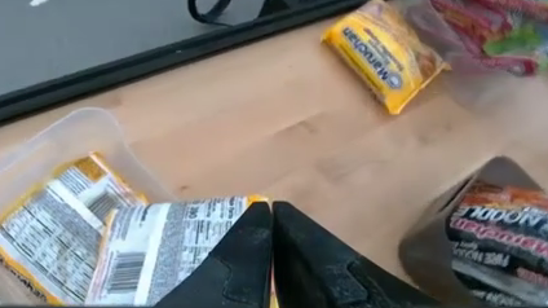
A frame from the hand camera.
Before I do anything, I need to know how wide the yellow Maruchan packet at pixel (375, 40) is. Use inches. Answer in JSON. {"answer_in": 5.0}
